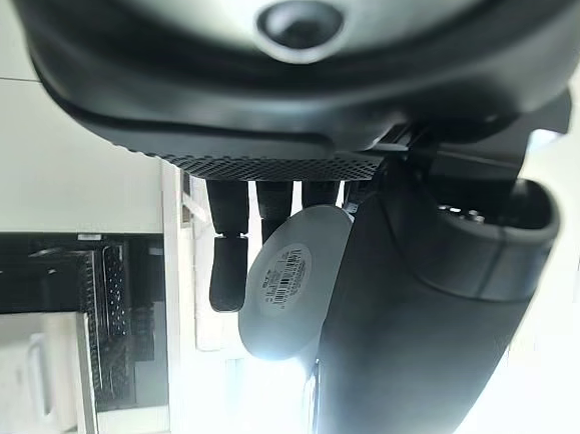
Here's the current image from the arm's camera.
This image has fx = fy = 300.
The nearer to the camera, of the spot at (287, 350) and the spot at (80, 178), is the spot at (287, 350).
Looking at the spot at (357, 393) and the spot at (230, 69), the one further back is the spot at (357, 393).
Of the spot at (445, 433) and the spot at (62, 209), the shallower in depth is the spot at (445, 433).
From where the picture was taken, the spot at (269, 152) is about 6.7 cm away.
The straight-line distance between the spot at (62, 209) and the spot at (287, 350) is 99.1 cm.
